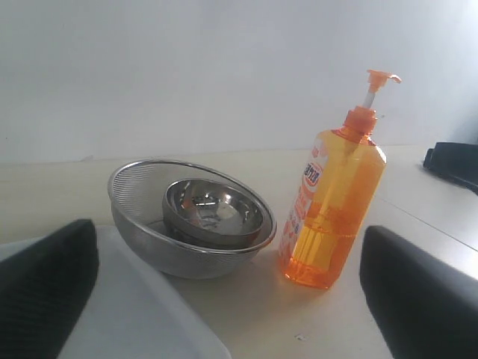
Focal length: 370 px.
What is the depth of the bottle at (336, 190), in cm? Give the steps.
Actual size ≈ 28.3 cm
Opposite edges: (303, 284), (379, 71)
Size in the image = √((379 - 303)² + (284 - 71)²) = 226 px
Depth = focal length × actual size / size in the image = 370 × 28.3 / 226 = 46.3 cm
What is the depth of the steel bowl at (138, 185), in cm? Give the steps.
Actual size ≈ 18.3 cm
Opposite edges: (110, 198), (268, 243)
Size in the image = √((268 - 110)² + (243 - 198)²) = 164 px
Depth = focal length × actual size / size in the image = 370 × 18.3 / 164 = 41.3 cm
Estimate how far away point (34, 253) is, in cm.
9.0
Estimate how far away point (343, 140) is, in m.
0.43
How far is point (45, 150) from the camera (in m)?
0.62
